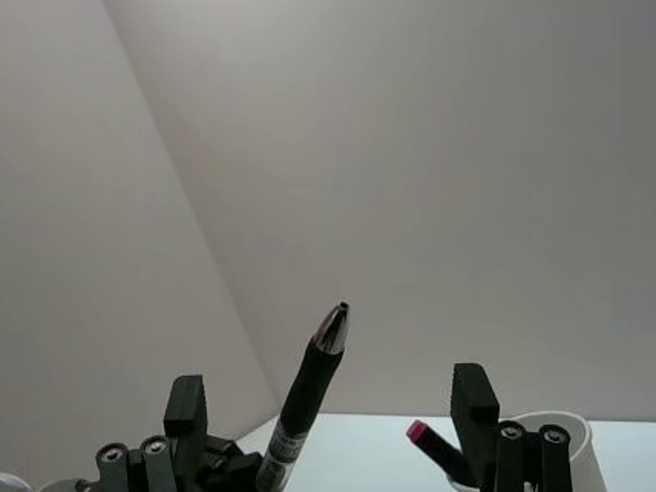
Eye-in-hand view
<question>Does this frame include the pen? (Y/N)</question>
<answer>Y</answer>
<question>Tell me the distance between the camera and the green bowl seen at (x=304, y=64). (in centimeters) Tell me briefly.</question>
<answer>I don't see any green bowl in this image.</answer>
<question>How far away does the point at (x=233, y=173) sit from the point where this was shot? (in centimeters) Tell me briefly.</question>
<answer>The point at (x=233, y=173) is at a depth of 92.2 cm.</answer>
